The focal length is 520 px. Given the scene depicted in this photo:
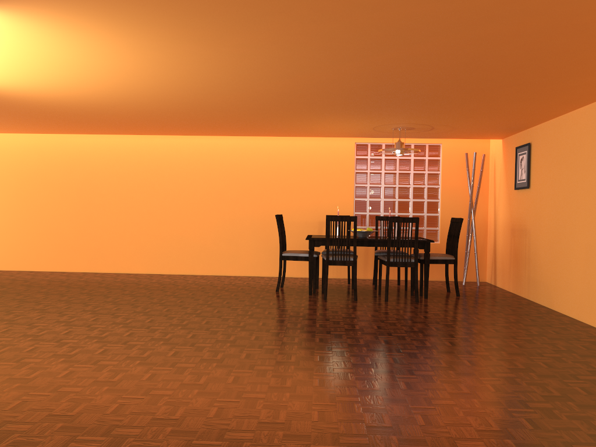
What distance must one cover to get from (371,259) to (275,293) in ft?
5.65

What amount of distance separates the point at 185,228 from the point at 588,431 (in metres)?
5.31

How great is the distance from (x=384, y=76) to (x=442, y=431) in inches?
87.2

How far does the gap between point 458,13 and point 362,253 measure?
4.43 meters

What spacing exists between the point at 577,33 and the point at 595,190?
183 cm

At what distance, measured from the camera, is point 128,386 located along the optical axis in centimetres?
241

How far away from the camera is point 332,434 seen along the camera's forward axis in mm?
1927

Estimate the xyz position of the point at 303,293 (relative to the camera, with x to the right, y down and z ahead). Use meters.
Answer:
(0.06, 0.71, 5.25)

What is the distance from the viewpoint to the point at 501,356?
3.04m

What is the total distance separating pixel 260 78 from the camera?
135 inches

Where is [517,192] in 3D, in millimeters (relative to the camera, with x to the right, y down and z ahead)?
(2333, -332, 5496)

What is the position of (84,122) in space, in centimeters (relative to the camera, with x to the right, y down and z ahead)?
(-221, -104, 534)

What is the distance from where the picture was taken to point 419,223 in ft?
21.3

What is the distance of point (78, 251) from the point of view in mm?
6659

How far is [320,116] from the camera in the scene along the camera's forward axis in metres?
4.77

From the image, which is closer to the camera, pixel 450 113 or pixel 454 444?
pixel 454 444

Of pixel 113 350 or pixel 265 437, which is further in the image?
pixel 113 350

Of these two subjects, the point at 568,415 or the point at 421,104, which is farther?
the point at 421,104

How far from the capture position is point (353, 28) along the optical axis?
2.48 meters

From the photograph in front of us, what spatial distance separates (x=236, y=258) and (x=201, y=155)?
1.38 m

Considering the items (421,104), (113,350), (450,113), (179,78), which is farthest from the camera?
(450,113)

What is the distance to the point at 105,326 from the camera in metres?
3.61

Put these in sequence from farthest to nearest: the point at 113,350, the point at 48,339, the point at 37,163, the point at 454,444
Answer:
the point at 37,163
the point at 48,339
the point at 113,350
the point at 454,444
